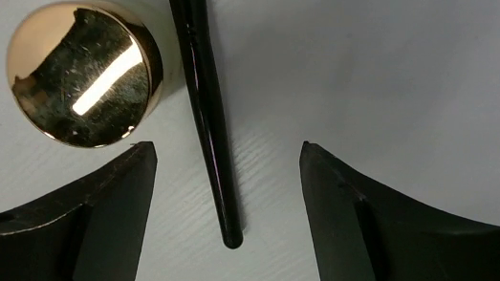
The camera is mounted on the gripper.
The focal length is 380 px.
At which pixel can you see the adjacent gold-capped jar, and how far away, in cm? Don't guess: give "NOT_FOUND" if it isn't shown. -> 81,75, 14 cm
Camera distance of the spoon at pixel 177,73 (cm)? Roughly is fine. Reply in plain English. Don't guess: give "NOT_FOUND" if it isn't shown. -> NOT_FOUND
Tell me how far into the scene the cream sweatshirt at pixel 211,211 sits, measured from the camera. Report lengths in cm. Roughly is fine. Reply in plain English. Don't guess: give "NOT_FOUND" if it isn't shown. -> NOT_FOUND
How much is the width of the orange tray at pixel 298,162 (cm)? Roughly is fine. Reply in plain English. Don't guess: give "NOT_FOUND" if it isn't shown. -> NOT_FOUND
